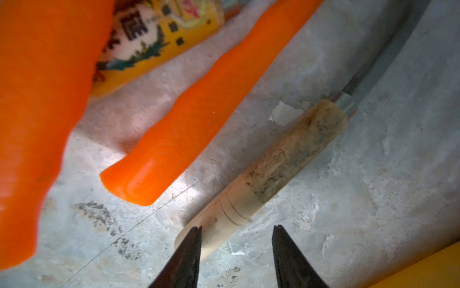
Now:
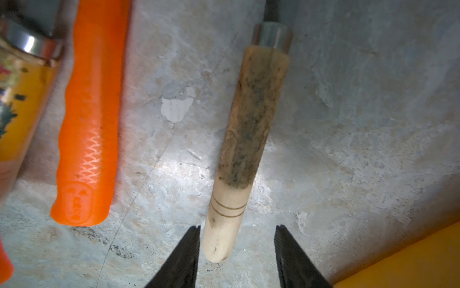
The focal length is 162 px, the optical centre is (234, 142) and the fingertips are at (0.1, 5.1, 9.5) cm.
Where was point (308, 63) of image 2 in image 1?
[388, 119]
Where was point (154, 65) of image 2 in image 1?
[290, 71]
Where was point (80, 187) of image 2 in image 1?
[169, 157]
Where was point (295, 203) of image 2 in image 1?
[330, 225]
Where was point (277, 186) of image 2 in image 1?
[325, 206]
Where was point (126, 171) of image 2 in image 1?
[202, 155]
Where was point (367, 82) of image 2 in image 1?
[411, 146]
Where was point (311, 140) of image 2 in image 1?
[365, 175]
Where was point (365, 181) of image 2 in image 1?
[381, 218]
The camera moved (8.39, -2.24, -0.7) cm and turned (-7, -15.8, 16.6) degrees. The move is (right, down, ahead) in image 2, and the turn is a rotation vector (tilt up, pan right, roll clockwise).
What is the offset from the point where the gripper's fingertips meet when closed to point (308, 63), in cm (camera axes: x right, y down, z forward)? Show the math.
Same point in image 1: (388, 119)
Lens distortion: small
Corrected for the turn = (388, 119) rotated by (7, 15.8, -16.6) degrees = (495, 11)
Parallax in x = 495 - 308 = 187 px
Pixels from centre = 495 - 234 = 261 px
Depth = (focal length × move right - pixels from centre × move ahead) / parallax = (162 × 8.39 - 261 × (-0.7)) / 187 = (1359.18 - (-182.7)) / 187 = 1541.88 / 187 = 8.2 cm
Right of the camera ≈ 3.8 cm
Down from the camera ≈ -3.8 cm
From the fingertips = (right, down, depth) - fingertips = (3.8, -3.8, 8.2) - (0.1, 5.1, 9.5) = (3.7, -8.9, -1.3) cm
Between the fingers? no
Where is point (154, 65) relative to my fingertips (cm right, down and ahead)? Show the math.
Same point in image 1: (290, 71)
Lens distortion: small
Corrected for the turn = (290, 71) rotated by (7, 15.8, -16.6) degrees = (320, 11)
Parallax in x = 320 - 154 = 166 px
Pixels from centre = 320 - 234 = 86 px
Depth = (focal length × move right - pixels from centre × move ahead) / parallax = (162 × 8.39 - 86 × (-0.7)) / 166 = (1359.18 - (-60.2)) / 166 = 1419.38 / 166 = 8.6 cm
Right of the camera ≈ -4.2 cm
Down from the camera ≈ -3.8 cm
From the fingertips = (right, down, depth) - fingertips = (-4.2, -3.8, 8.6) - (0.1, 5.1, 9.5) = (-4.3, -8.9, -0.9) cm
Between the fingers? no
